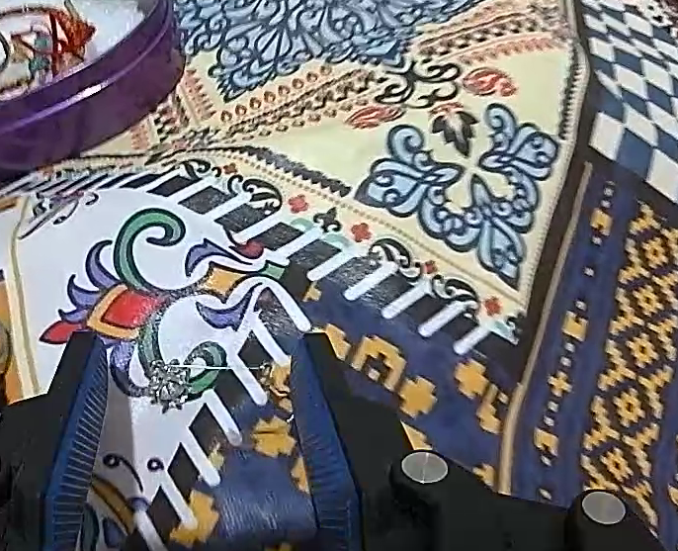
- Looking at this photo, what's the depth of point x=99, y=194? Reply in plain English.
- Point x=99, y=194 is at a depth of 15.4 centimetres.
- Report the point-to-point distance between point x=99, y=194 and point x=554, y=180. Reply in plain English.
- The Euclidean distance from point x=99, y=194 to point x=554, y=180 measures 13.3 centimetres.
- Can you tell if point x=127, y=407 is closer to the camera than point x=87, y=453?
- no
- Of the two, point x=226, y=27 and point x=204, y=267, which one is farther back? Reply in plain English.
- Out of point x=226, y=27 and point x=204, y=267, the one further from the camera is point x=226, y=27.
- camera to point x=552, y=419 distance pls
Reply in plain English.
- The distance between the lens and point x=552, y=419 is 15.4 centimetres.
